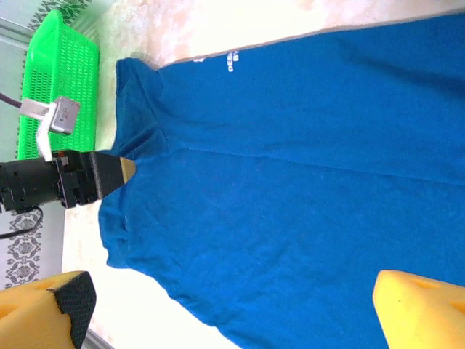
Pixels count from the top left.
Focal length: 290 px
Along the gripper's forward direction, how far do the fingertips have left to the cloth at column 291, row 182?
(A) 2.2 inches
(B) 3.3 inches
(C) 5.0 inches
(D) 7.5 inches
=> (D)
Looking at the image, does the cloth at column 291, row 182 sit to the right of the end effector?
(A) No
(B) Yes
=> (B)
